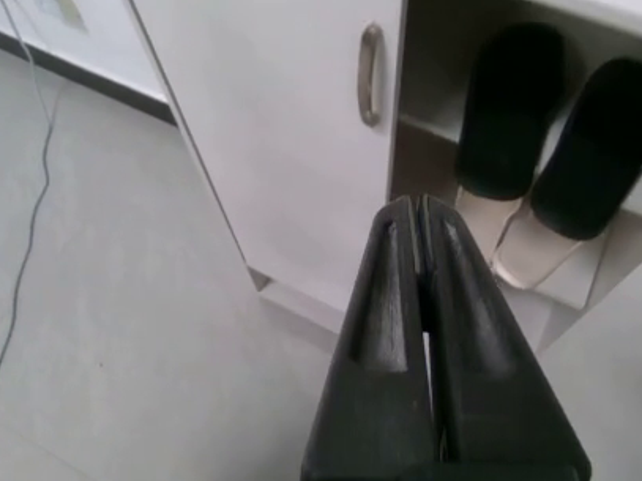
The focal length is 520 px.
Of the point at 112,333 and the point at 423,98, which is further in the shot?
the point at 112,333

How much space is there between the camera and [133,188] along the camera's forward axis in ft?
4.423

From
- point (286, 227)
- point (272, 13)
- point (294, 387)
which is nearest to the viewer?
point (272, 13)

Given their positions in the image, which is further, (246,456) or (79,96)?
(79,96)

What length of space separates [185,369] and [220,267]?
23.8cm

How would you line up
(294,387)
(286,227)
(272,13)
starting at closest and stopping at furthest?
(272,13) → (286,227) → (294,387)

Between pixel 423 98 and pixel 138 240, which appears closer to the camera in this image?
pixel 423 98

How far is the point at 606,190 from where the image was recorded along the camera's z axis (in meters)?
0.506

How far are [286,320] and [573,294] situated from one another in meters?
0.639

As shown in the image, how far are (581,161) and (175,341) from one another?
0.929m

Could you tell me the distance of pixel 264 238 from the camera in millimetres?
887

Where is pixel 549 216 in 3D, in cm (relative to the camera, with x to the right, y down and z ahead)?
(23.2, -2.4, 50.3)

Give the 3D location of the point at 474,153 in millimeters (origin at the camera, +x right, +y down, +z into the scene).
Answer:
(162, -92, 535)

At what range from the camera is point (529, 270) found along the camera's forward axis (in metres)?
0.730

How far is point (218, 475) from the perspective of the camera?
1053mm

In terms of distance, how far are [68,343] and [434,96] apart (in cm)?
99.5

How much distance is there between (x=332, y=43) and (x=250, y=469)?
2.896 feet

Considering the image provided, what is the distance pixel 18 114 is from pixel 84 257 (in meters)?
0.500

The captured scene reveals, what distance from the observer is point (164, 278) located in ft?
4.065

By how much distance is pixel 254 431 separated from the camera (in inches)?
42.45

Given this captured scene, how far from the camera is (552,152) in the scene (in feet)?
1.785

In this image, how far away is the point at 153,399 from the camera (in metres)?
1.128

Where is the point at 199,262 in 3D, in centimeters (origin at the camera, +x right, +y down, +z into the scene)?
(-27.7, 5.1, 124.6)
